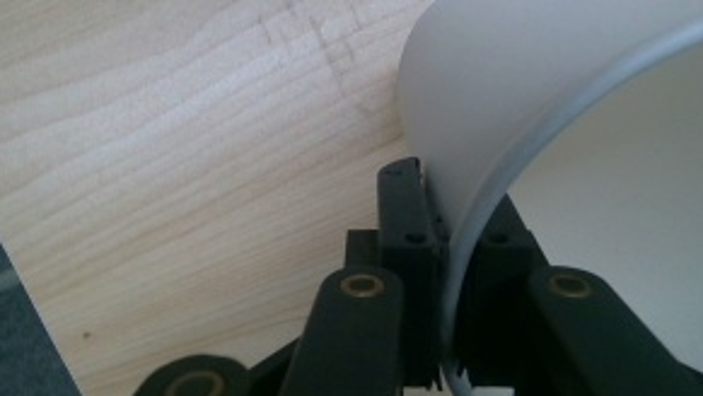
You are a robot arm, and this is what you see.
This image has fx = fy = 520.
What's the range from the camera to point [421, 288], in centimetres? 8.0 cm
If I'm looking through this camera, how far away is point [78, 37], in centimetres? 20.5 cm
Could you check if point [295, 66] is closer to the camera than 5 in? no
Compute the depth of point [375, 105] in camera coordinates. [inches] 8.3 in
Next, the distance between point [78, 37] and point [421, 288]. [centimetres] 18.7 cm
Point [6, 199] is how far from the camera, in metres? 0.211 m
